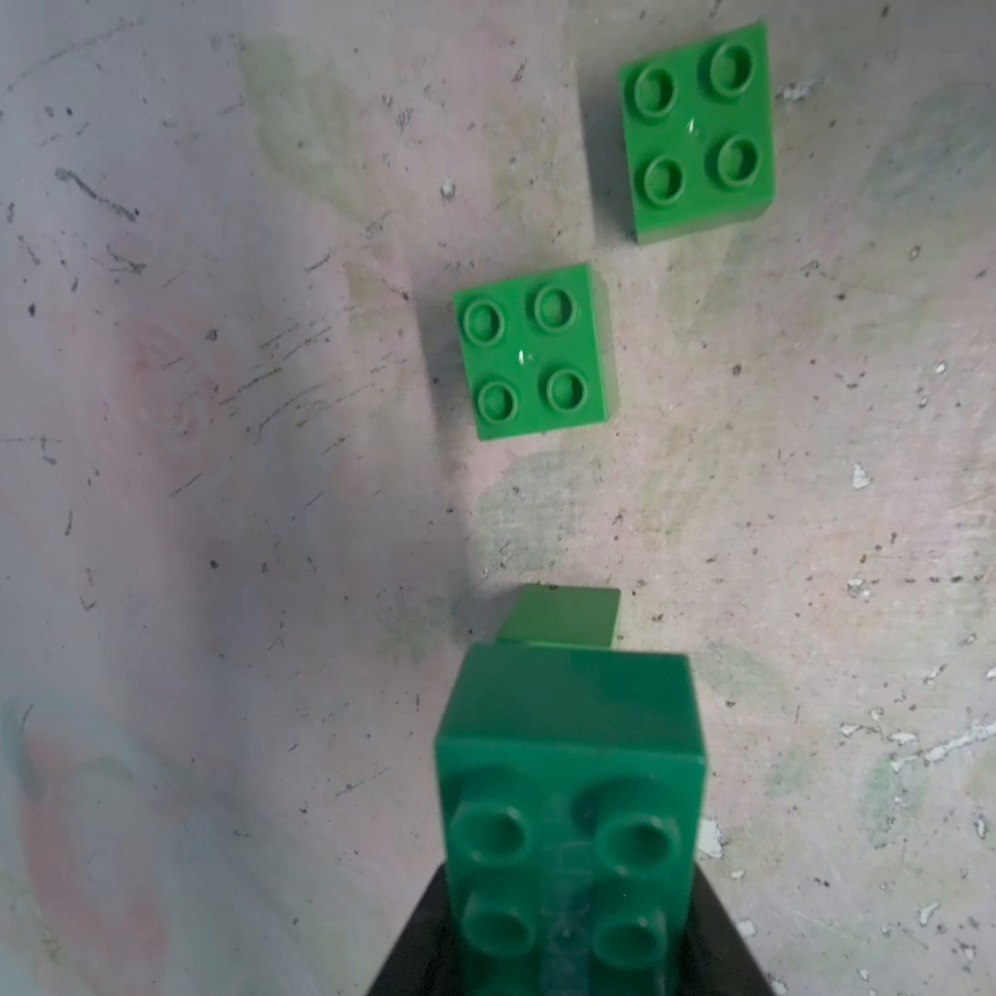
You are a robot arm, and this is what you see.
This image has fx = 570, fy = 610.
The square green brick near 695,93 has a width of 3.1 centimeters.
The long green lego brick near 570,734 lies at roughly 6.7 centimeters from the camera.
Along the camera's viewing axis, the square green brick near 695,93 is 12.0 centimeters out.
